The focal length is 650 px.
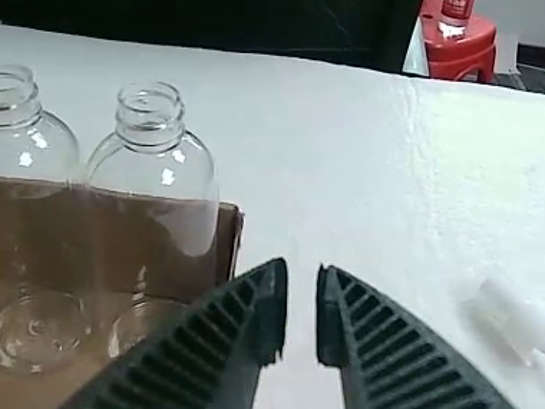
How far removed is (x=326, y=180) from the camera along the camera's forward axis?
0.419 meters

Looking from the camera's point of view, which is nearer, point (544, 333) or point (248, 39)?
point (544, 333)

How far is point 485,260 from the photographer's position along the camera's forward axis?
373 mm

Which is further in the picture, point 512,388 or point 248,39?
point 248,39

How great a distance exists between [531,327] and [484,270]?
48mm

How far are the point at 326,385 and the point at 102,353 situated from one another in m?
0.099

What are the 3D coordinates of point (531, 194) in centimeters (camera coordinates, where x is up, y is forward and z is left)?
(0.7, 42.9, -17.4)

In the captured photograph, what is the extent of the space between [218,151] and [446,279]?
17.0 cm

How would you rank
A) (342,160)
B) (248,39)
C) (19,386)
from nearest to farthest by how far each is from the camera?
(19,386)
(342,160)
(248,39)

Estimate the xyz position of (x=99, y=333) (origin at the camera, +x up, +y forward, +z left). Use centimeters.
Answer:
(-5.5, 28.6, 7.4)

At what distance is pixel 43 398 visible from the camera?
0.267 meters

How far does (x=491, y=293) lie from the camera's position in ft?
1.131

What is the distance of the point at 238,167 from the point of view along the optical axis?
0.420 m

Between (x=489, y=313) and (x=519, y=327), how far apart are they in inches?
0.67

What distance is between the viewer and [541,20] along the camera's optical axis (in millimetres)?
1837

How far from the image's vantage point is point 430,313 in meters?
0.337

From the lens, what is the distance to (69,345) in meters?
0.282

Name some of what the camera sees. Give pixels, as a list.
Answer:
- box (231,233)
- bottles (5,175)
